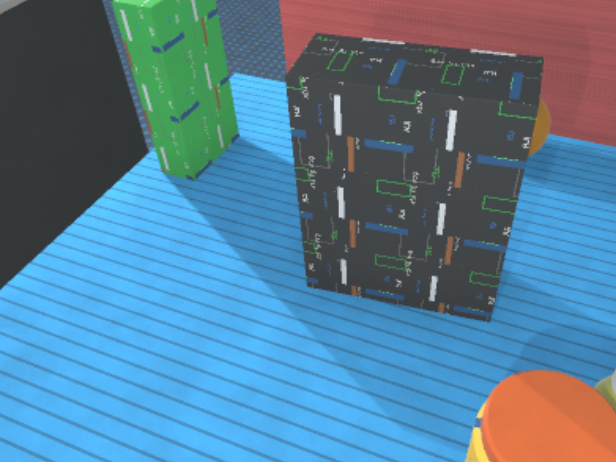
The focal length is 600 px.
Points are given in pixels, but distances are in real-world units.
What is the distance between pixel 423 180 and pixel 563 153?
313 millimetres

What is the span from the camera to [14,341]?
508mm

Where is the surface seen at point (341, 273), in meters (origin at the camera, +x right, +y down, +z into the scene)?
(0.028, 0.035, 0.502)

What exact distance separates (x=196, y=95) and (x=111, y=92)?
0.356 m

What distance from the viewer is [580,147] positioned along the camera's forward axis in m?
0.652

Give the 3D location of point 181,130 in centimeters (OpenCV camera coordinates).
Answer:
(-12.3, -9.9, 60.7)

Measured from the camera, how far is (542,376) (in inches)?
13.09

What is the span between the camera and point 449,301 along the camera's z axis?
0.483m

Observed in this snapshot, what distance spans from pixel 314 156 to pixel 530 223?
0.256m

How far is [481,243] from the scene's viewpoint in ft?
1.415

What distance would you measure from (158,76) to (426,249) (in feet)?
0.987

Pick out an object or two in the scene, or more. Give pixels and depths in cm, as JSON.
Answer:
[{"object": "box", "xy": [180, 68], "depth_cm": 58.0}]

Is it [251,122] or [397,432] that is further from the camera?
[251,122]

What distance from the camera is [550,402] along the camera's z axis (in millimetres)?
320

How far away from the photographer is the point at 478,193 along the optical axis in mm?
403

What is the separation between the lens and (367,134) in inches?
15.77

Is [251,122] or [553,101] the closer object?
[251,122]
